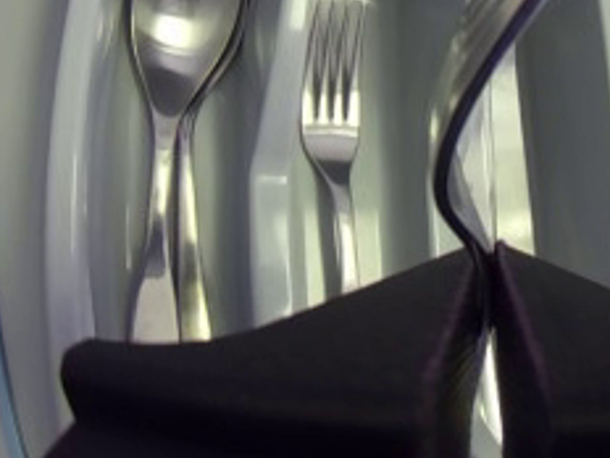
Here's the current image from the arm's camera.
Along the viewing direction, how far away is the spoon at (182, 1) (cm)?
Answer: 19.3 cm
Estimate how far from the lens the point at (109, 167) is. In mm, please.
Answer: 203 mm
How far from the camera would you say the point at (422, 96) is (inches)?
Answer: 8.5 in
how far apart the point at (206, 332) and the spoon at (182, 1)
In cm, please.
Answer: 11.2 cm
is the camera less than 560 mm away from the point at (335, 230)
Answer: yes
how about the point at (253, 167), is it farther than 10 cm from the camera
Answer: yes
